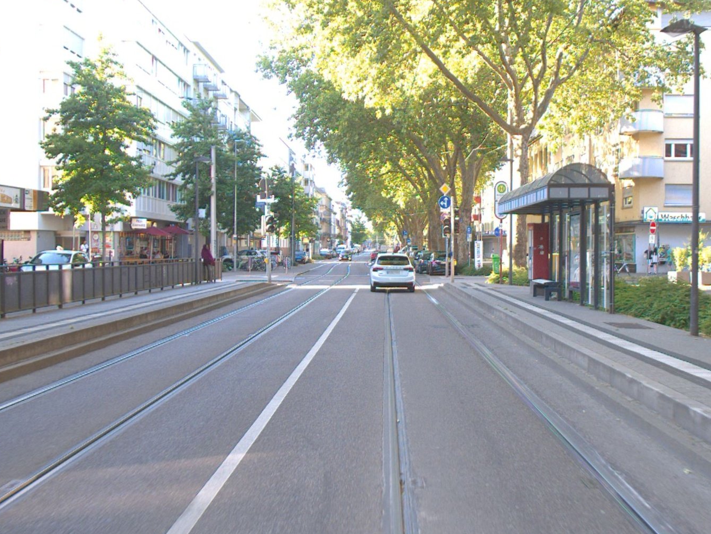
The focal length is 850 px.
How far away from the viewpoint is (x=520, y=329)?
15047mm

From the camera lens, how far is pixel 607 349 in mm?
10179

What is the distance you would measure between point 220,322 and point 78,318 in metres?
3.52

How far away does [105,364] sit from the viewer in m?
12.1

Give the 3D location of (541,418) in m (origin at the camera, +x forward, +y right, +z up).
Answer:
(7.90, 1.73, -1.34)

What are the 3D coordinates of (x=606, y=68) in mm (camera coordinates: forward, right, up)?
(38246, 11439, 8659)

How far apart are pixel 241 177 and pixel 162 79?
9.43 meters

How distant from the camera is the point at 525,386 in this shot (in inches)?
384

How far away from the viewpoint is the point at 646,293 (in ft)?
57.8

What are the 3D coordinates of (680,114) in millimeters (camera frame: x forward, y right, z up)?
(53335, 20750, 9266)

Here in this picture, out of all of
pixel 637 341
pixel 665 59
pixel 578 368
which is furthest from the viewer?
pixel 665 59

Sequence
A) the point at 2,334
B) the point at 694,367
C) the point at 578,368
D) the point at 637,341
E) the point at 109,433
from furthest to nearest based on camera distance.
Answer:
1. the point at 2,334
2. the point at 637,341
3. the point at 578,368
4. the point at 694,367
5. the point at 109,433

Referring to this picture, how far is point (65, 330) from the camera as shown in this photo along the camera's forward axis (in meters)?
13.4

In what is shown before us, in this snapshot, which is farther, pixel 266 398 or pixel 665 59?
pixel 665 59

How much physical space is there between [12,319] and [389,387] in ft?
30.3

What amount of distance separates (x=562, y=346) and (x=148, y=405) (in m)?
5.70

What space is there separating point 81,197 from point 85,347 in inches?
952

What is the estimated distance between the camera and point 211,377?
10650 mm

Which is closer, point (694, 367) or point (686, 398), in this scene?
point (686, 398)

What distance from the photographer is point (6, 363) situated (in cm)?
1083

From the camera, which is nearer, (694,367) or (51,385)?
(694,367)

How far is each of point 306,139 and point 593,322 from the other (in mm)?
51315

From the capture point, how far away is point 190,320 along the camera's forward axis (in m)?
19.1
